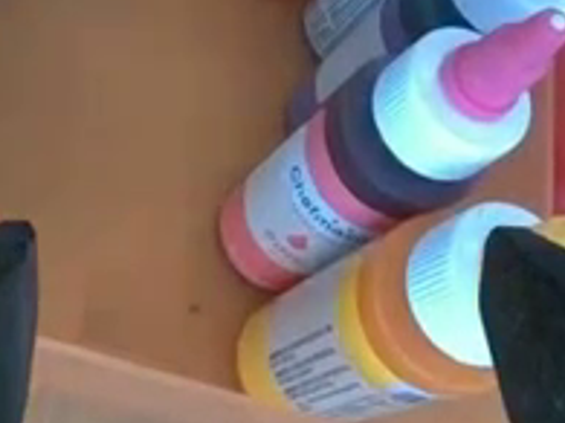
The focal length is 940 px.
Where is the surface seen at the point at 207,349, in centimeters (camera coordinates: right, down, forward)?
(-2.0, 3.5, 24.6)

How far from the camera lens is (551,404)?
0.10 m

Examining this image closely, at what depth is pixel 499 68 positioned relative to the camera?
0.561ft

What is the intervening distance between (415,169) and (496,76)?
0.086 ft

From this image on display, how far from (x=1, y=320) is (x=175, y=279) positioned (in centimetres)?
16.1

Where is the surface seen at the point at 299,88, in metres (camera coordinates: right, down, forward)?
(0.005, -0.036, 0.272)

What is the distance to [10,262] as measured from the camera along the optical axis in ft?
0.30

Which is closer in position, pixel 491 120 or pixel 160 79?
pixel 491 120

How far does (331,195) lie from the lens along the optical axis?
205mm

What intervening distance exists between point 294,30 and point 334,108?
9.5cm

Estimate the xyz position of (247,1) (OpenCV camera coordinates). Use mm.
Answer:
(-11, -65, 287)

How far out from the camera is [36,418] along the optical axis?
0.22 metres

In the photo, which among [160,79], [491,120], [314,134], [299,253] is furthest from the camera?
[160,79]

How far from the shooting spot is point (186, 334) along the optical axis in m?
0.24

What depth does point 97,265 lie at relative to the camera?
0.789 feet

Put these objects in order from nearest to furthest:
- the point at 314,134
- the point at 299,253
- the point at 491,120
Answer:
the point at 491,120 < the point at 314,134 < the point at 299,253

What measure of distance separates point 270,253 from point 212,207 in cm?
3.0

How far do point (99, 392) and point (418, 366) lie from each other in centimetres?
8.3

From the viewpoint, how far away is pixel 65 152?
0.809ft

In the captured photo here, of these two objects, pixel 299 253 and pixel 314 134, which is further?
pixel 299 253

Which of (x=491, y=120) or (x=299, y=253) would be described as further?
(x=299, y=253)

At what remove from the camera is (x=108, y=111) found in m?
0.26

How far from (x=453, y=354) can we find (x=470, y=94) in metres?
0.05
